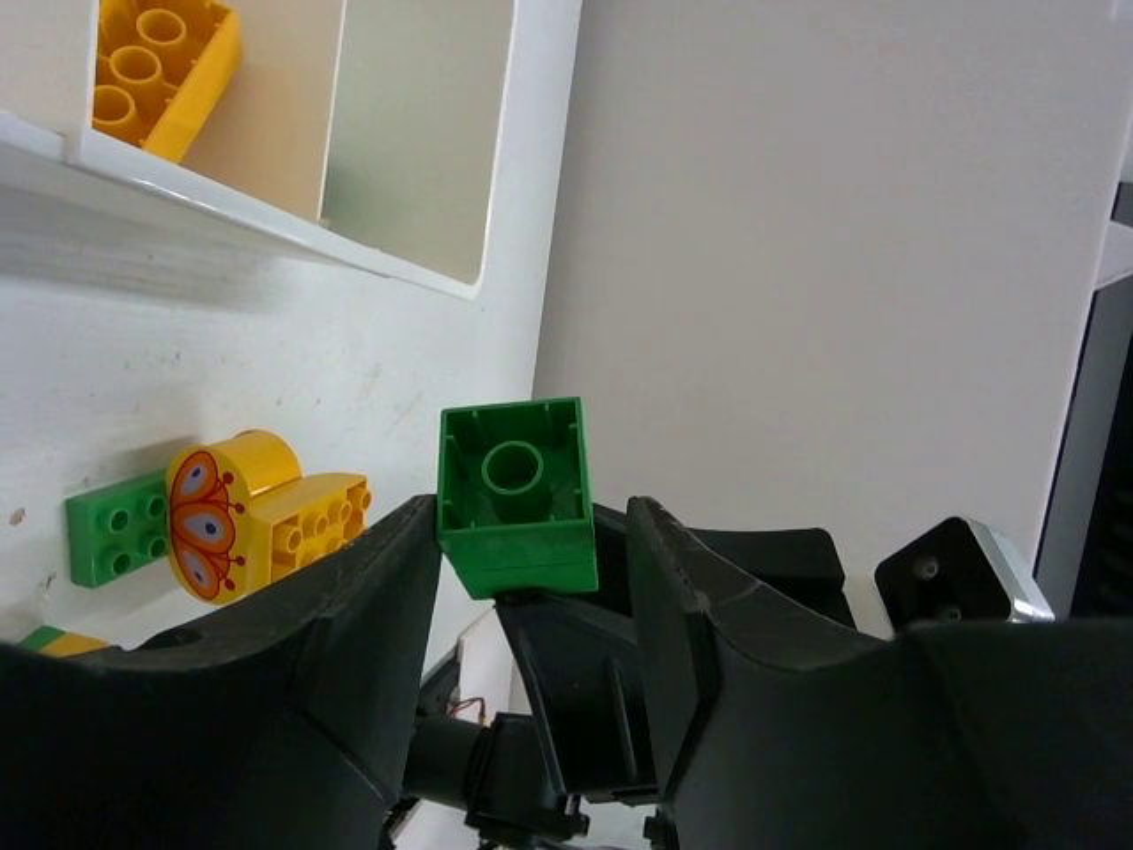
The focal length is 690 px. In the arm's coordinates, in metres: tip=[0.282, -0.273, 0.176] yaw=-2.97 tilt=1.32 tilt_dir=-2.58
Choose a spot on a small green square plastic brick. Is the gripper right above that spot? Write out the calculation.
Small green square plastic brick: at (514, 487)
Going straight down, the gripper lands at: (526, 508)
Error right in the image ~ 0.006 m
Error up in the image ~ 0.001 m
Image right, in the arm's axes = (cos(yaw), sin(yaw)) = (cos(-2.97), sin(-2.97)) = (-0.985, -0.171)
Image up, in the arm's axes = (-sin(yaw), cos(yaw)) = (0.171, -0.985)
Move = error right * image right + error up * image up = 0.006 * (-0.985, -0.171) + 0.001 * (0.171, -0.985) = (-0.006, -0.002) m
New position = tip + move = (0.282, -0.273) + (-0.006, -0.002) = (0.276, -0.275) m
Distance to move = sqrt((-0.006)**2 + (-0.002)**2) = 0.006 m
Lined up (within 0.02 m)? 0.006 < 0.02, so yes
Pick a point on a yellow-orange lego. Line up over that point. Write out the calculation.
Yellow-orange lego: at (250, 521)
Going straight down, the gripper lands at: (526, 508)
Error right in the image ~ 0.039 m, after correcting for the viewing angle (in raw pixels, the point is left of the landing spot)
Error up in the image ~ -0.052 m
Image right, in the arm's axes = (cos(yaw), sin(yaw)) = (cos(-2.97), sin(-2.97)) = (-0.985, -0.171)
Image up, in the arm's axes = (-sin(yaw), cos(yaw)) = (0.171, -0.985)
Move = error right * image right + error up * image up = 0.039 * (-0.985, -0.171) + (-0.052) * (0.171, -0.985) = (-0.047, 0.045) m
New position = tip + move = (0.282, -0.273) + (-0.047, 0.045) = (0.235, -0.228) m
Distance to move = sqrt((-0.047)**2 + 0.045**2) = 0.065 m
Lined up before the move (within 0.02 m)? 0.065 >= 0.02, so no
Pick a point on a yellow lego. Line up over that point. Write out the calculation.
Yellow lego: at (170, 54)
Going straight down, the gripper lands at: (526, 508)
Error right in the image ~ 0.080 m, after correcting for the viewing angle (in raw pixels, the point is left of the landing spot)
Error up in the image ~ 0.089 m
Image right, in the arm's axes = (cos(yaw), sin(yaw)) = (cos(-2.97), sin(-2.97)) = (-0.985, -0.171)
Image up, in the arm's axes = (-sin(yaw), cos(yaw)) = (0.171, -0.985)
Move = error right * image right + error up * image up = 0.080 * (-0.985, -0.171) + 0.089 * (0.171, -0.985) = (-0.064, -0.101) m
New position = tip + move = (0.282, -0.273) + (-0.064, -0.101) = (0.218, -0.374) m
Distance to move = sqrt((-0.064)**2 + (-0.101)**2) = 0.120 m
Lined up before the move (within 0.02 m)? 0.120 >= 0.02, so no
